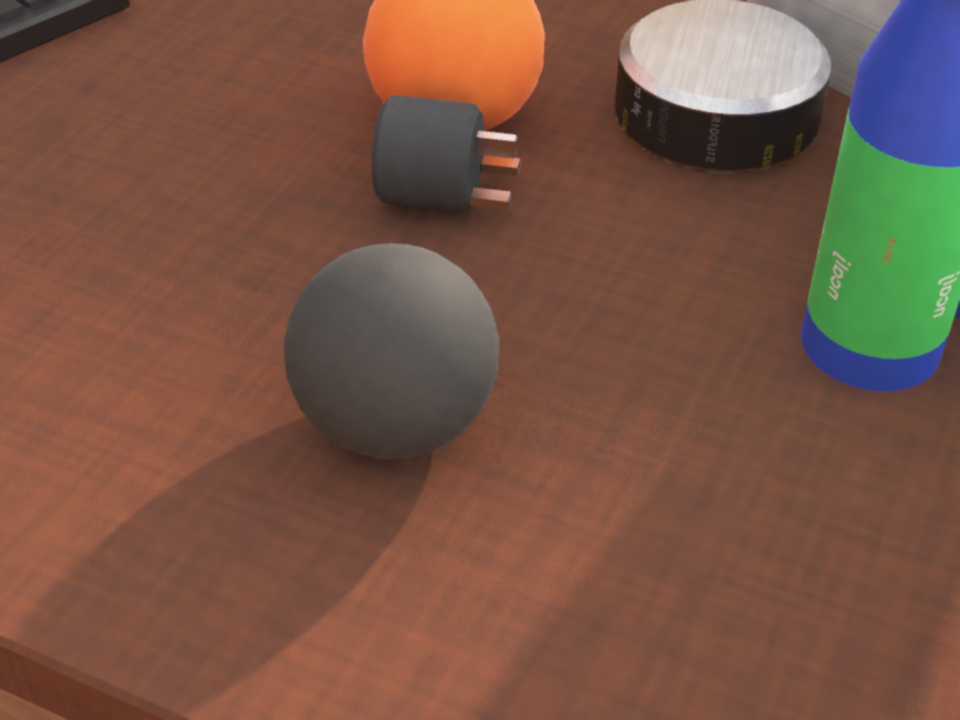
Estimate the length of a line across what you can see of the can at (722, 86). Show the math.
True size ≈ 8.2 cm
Edges: (617, 78), (825, 95)
Apparent size = √((825 − 617)² + (95 − 78)²) = 209 px
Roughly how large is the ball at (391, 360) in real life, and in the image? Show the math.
True size ≈ 6.4 cm
Edges: (391, 244), (391, 458)
Apparent size = 458 − 244 = 214 px
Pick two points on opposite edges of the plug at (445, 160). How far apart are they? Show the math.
True size ≈ 4.0 cm
Edges: (440, 209), (452, 101)
Apparent size = √((452 − 440)² + (209 − 101)²) = 109 px
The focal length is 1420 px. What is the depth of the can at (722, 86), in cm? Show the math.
Distance from the camera = focal length × true size / apparent size = 1420 × 8.2 / 209 = 55.7 cm
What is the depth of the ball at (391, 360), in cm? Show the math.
Distance from the camera = focal length × true size / apparent size = 1420 × 6.4 / 214 = 42.5 cm
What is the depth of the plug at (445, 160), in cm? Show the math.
Distance from the camera = focal length × true size / apparent size = 1420 × 4.0 / 109 = 52.1 cm
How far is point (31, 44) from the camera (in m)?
0.630
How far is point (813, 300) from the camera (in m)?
0.477
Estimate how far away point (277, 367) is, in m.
0.484
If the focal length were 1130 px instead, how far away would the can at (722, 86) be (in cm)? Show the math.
Distance from the camera = focal length × true size / apparent size = 1130 × 8.2 / 209 = 44.3 cm
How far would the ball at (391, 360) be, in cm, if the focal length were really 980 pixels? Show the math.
Distance from the camera = focal length × true size / apparent size = 980 × 6.4 / 214 = 29.3 cm
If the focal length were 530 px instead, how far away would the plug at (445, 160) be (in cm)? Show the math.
Distance from the camera = focal length × true size / apparent size = 530 × 4.0 / 109 = 19.4 cm
